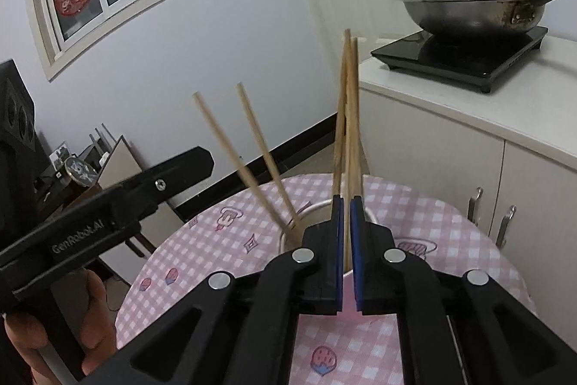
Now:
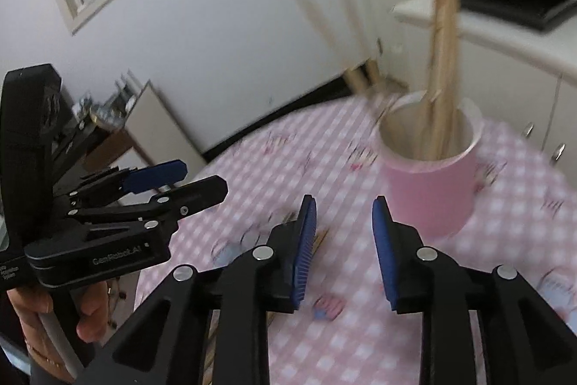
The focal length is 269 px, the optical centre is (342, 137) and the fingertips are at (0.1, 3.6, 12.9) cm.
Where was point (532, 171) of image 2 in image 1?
[466, 250]
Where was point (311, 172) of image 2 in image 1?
[254, 253]
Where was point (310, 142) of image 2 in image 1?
[255, 221]
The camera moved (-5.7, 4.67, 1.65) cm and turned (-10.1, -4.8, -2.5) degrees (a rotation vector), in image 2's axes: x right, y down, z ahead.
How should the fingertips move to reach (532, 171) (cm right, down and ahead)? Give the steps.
Same point in image 1: (466, 250)
Lens distortion: too large to triangulate
Depth ~ 23.7 cm
Right of the camera ~ 20.7 cm
Down from the camera ~ 3.7 cm
Offset = (right, down, depth) - fingertips = (20.7, 3.7, 23.7) - (0.1, 3.6, 12.9) = (20.6, 0.1, 10.8) cm
If I closed now, would that point be between the fingertips? no
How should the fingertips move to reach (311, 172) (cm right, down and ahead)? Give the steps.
Same point in image 1: (254, 253)
Lens distortion: too large to triangulate
Depth ~ 33.8 cm
Right of the camera = (x - centre x) * depth / focal length = (311 - 342) * 33.8 / 269 = -3.9 cm
Down from the camera = (y - centre y) * depth / focal length = (172 - 137) * 33.8 / 269 = 4.4 cm
Offset = (right, down, depth) - fingertips = (-3.9, 4.4, 33.8) - (0.1, 3.6, 12.9) = (-4.0, 0.8, 20.9) cm
If I closed now, would that point be between the fingertips? no
